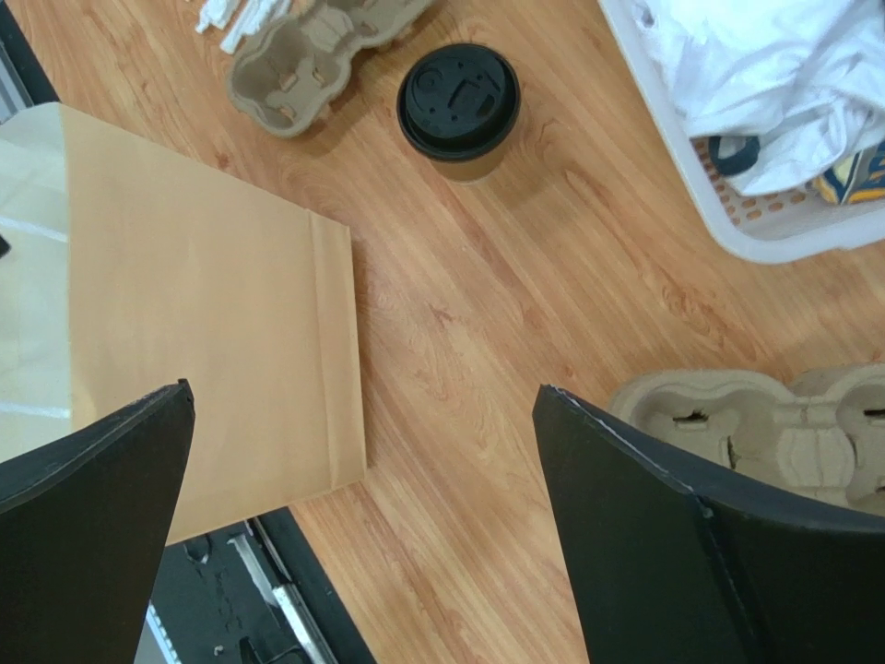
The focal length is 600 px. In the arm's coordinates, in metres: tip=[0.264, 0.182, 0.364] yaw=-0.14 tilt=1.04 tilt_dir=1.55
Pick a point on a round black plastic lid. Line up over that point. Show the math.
Round black plastic lid: at (459, 88)
Spot straight below the gripper: (456, 413)
Offset right in the image ≈ 0.017 m
Offset up in the image ≈ 0.227 m
Image right, in the arm's axes = (cos(yaw), sin(yaw)) = (cos(-0.14), sin(-0.14)) = (0.990, -0.140)
Image up, in the arm's axes = (-sin(yaw), cos(yaw)) = (0.140, 0.990)
Move = offset right × image right + offset up × image up = 0.017 × (0.990, -0.140) + 0.227 × (0.140, 0.990) = (0.049, 0.222) m
Target = tip + move = (0.264, 0.182) + (0.049, 0.222) = (0.313, 0.404) m
Distance to move = √(0.049² + 0.222²) = 0.227 m
Already lined up (within 0.02 m)? 0.227 ≥ 0.02, so no
